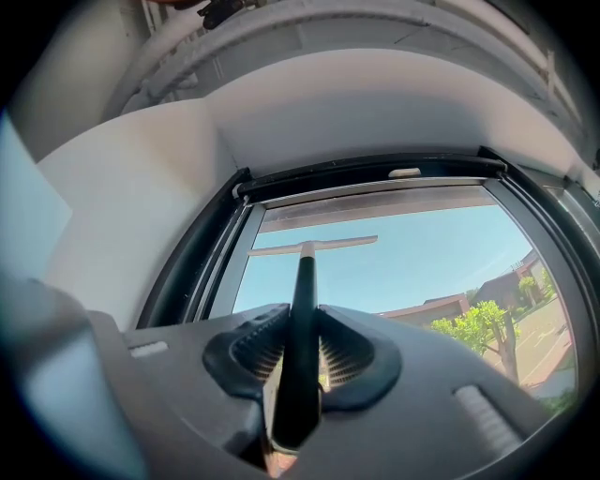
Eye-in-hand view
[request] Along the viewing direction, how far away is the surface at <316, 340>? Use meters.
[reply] From the viewpoint of this photo, the surface at <316, 340> is 0.092 m away.
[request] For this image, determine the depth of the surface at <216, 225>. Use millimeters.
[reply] From where the picture was taken, the surface at <216, 225> is about 259 mm away.
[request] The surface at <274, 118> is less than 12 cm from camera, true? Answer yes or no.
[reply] no
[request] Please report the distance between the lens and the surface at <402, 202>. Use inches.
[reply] Looking through the camera, the surface at <402, 202> is about 12.7 in away.
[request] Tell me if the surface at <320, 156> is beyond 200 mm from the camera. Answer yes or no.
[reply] yes
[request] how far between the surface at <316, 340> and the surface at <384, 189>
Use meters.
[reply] As the crow flies, the surface at <316, 340> to the surface at <384, 189> is 0.389 m.
